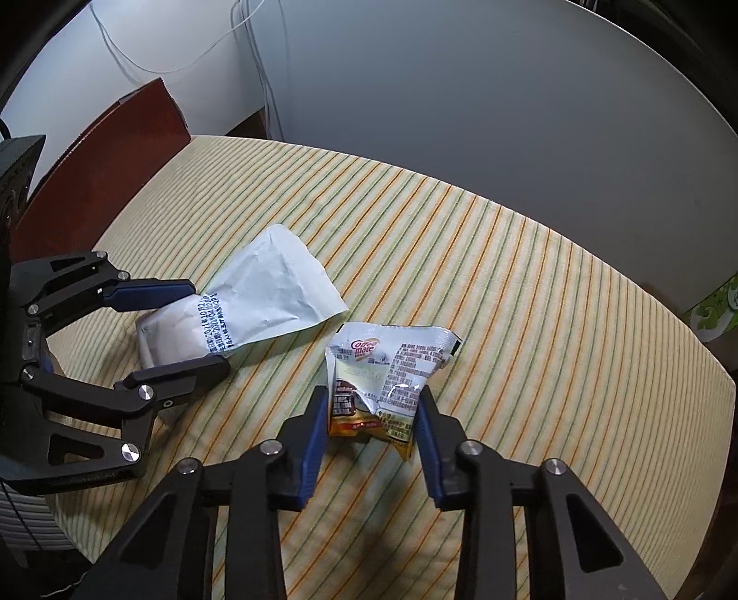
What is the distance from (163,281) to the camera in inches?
5.31

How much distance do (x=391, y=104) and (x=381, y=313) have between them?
478 mm

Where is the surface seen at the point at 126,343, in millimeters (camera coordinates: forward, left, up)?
(144, 171, -16)

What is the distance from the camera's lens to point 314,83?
1.393 feet

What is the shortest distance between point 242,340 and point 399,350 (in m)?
0.081

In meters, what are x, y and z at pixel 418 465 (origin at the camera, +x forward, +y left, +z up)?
(0.119, -0.022, -0.067)

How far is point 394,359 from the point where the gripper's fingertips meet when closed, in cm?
2.7

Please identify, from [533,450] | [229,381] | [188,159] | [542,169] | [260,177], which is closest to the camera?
[533,450]

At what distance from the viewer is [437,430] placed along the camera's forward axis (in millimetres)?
87

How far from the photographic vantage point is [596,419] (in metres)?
0.116

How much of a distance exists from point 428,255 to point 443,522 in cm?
14.3

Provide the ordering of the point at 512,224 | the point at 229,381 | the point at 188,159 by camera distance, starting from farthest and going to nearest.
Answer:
the point at 188,159 > the point at 512,224 > the point at 229,381

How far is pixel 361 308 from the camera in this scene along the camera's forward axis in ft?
0.490

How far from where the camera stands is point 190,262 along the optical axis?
0.166 metres

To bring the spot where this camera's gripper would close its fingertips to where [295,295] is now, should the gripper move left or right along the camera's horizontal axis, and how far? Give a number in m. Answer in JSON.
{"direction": "left", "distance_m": 0.040}

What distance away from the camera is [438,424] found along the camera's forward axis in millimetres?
90

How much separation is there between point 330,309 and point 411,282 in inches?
1.84

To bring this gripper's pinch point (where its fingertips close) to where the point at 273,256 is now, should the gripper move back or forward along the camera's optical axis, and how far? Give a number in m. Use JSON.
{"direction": "forward", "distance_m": 0.024}

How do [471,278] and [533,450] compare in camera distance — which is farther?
[471,278]

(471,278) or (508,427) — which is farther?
(471,278)

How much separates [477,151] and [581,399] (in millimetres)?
466

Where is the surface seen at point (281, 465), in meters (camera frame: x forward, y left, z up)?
(0.072, 0.026, -0.042)

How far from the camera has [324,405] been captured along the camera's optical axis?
10.6 centimetres

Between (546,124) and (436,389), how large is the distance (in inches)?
17.88

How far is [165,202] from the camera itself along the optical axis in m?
0.196

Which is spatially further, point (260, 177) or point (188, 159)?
point (188, 159)

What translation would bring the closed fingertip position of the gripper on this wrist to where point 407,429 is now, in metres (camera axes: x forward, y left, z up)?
(-0.023, -0.014, -0.006)
